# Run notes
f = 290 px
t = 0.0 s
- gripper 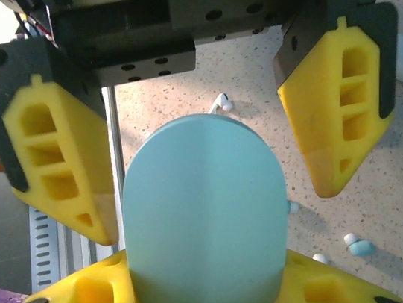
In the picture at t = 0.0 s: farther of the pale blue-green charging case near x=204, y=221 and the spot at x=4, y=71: the spot at x=4, y=71
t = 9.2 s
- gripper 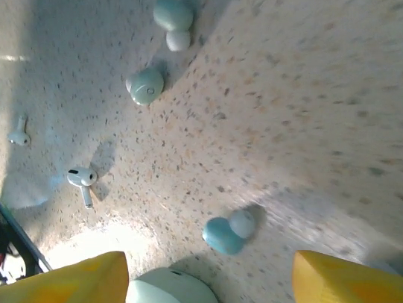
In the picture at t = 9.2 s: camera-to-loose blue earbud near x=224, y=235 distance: 13.6 cm
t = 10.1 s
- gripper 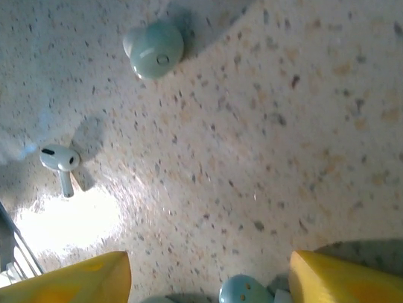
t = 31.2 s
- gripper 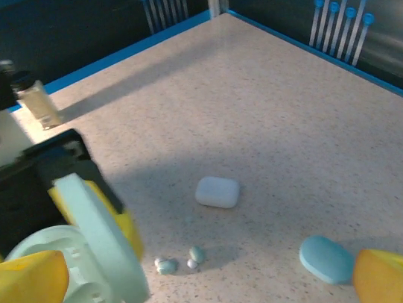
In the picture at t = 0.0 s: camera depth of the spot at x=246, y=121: 34.1 cm
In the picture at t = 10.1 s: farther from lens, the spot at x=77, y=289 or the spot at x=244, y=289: the spot at x=244, y=289
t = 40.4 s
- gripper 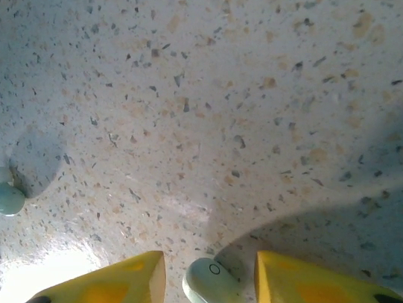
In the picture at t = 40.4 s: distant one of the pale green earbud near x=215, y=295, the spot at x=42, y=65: the spot at x=42, y=65
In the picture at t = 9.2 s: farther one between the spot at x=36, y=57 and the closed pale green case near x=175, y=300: the spot at x=36, y=57
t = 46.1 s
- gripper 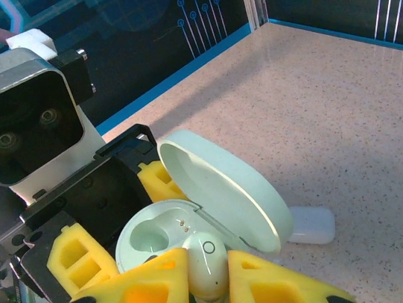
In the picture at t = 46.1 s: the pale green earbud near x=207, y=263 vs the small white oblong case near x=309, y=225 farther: the small white oblong case
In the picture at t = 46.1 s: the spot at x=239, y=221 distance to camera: 11.3 cm
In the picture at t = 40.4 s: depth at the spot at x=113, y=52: 10.8 cm
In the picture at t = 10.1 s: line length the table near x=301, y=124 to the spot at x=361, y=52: 2.3 cm
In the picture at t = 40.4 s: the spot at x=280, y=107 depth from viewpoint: 8.3 cm
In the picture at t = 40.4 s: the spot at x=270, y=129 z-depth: 8.5 cm
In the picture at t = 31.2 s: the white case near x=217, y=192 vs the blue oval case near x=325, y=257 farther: the white case
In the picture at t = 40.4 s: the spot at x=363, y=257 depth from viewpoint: 8.0 cm
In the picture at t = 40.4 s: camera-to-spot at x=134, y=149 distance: 11.2 cm
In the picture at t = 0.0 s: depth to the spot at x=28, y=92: 9.2 cm
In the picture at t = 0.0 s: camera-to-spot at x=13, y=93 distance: 9.2 cm
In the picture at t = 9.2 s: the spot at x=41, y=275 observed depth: 7.3 cm
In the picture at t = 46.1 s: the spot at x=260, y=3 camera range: 74.9 cm
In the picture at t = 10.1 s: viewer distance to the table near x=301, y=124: 8.2 cm
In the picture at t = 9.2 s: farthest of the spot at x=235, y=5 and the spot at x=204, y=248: the spot at x=204, y=248
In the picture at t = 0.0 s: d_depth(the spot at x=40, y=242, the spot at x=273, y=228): 29.1 cm
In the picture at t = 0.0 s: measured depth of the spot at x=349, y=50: 10.1 cm
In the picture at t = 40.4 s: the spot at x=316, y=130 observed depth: 7.9 cm
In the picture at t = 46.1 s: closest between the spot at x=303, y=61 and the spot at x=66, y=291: the spot at x=66, y=291
